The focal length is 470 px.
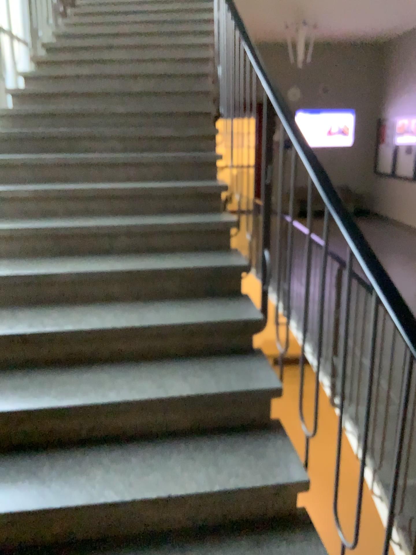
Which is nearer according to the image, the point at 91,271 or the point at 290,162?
the point at 290,162

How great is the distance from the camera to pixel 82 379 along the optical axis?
5.92ft

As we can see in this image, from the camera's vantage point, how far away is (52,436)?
1.69 m

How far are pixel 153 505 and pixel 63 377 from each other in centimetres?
62

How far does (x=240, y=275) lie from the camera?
2236 millimetres

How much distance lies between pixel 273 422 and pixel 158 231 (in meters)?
1.14

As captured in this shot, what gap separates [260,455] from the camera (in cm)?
160

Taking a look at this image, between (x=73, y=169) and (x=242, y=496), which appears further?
(x=73, y=169)

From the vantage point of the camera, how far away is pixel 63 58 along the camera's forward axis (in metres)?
4.14

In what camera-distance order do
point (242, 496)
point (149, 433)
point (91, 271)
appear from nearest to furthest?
point (242, 496), point (149, 433), point (91, 271)

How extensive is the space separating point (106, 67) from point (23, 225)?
2204mm

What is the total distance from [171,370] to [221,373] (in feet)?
0.65

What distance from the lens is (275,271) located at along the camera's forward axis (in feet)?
6.03

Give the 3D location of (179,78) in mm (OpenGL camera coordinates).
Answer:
(-226, 1601, -3908)

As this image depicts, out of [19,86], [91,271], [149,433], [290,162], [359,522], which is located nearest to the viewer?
[359,522]

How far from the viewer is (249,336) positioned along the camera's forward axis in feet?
6.59

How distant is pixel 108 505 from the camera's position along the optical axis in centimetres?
143

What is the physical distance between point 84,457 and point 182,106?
9.01 feet

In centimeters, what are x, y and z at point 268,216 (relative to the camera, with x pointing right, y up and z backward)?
(24, 21, -185)

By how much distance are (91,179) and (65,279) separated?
0.89 meters

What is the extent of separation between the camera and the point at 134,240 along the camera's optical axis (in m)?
2.43

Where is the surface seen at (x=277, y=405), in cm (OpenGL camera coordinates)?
(26, -50, -178)

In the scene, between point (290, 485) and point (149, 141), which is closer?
point (290, 485)
